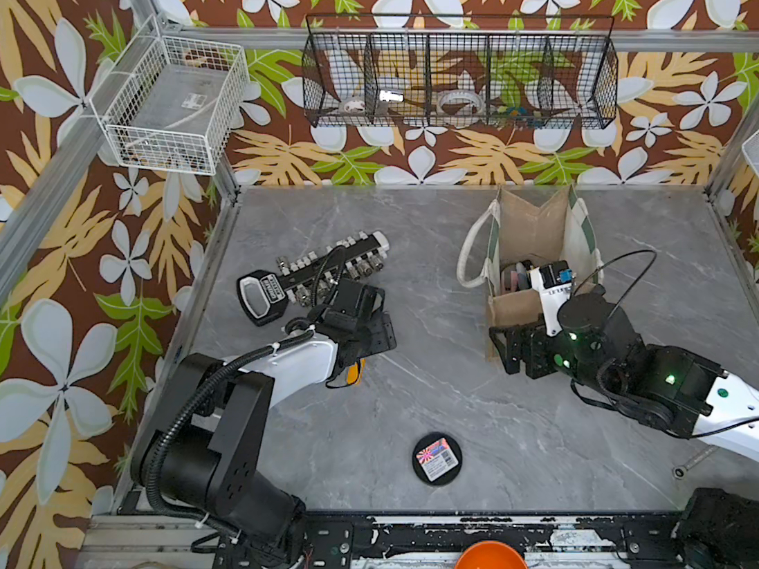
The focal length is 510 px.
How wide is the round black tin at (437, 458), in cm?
8.2
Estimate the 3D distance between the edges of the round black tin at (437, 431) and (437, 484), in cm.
7.8
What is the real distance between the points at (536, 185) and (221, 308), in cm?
77.1
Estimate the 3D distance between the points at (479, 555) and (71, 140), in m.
0.82
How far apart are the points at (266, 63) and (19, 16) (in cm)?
40.9
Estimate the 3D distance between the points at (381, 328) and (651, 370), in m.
0.46
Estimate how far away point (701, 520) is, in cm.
65.6
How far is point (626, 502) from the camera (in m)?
0.80
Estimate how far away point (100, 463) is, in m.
0.80
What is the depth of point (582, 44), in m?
0.94
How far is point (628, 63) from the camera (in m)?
1.01
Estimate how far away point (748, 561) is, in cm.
61.5
